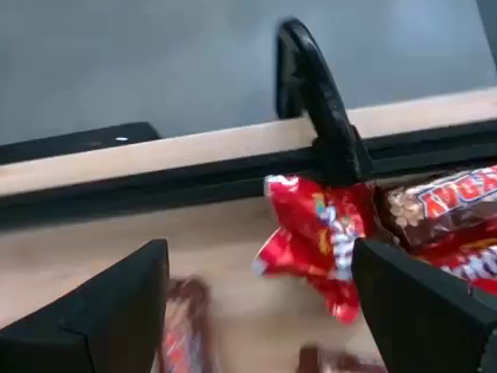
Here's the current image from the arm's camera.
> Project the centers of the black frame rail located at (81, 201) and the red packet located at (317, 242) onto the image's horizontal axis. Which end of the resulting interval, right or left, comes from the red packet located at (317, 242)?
right
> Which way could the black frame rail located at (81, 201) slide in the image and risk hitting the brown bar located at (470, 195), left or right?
right
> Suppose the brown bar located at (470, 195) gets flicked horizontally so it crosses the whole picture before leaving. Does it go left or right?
left
